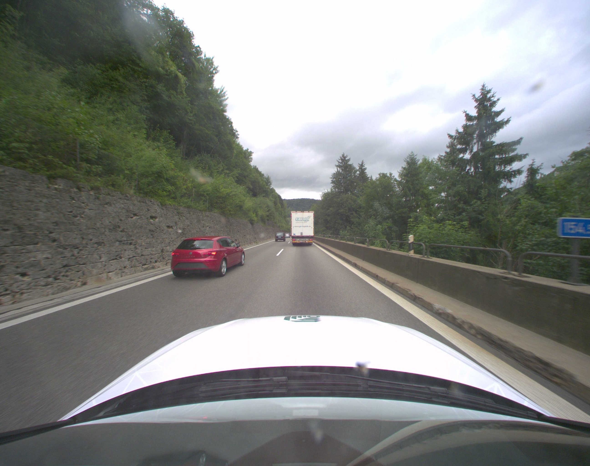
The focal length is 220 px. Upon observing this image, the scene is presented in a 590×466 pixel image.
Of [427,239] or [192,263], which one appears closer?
[192,263]

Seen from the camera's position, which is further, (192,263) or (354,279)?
(354,279)

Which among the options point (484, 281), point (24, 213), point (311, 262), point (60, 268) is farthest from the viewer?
point (311, 262)

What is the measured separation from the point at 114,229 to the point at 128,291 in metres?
3.01

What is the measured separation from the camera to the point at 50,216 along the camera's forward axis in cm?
584

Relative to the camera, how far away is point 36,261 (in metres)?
5.26

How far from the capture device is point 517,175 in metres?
13.8

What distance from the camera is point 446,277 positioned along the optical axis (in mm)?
4918

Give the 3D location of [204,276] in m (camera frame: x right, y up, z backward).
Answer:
(-2.72, -1.27, -6.33)

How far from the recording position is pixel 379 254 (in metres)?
9.04

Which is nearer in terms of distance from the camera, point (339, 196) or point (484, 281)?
point (484, 281)

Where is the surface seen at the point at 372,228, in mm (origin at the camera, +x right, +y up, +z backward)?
(8281, 319, -25011)

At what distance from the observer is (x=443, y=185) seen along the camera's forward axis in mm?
13973

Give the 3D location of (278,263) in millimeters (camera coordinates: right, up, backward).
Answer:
(-995, -1569, -10897)

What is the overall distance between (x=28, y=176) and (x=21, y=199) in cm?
68

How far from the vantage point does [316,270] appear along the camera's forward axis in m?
8.92

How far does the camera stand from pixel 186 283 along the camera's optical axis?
20.2ft

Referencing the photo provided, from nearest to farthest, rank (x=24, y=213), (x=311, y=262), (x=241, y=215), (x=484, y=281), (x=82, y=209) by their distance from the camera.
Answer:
1. (x=484, y=281)
2. (x=24, y=213)
3. (x=82, y=209)
4. (x=311, y=262)
5. (x=241, y=215)

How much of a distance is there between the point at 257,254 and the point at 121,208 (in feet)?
28.2

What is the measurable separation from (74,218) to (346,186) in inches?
1949

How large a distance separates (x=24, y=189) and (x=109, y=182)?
9.48ft

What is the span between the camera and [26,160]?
231 inches

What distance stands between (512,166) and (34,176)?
21328mm
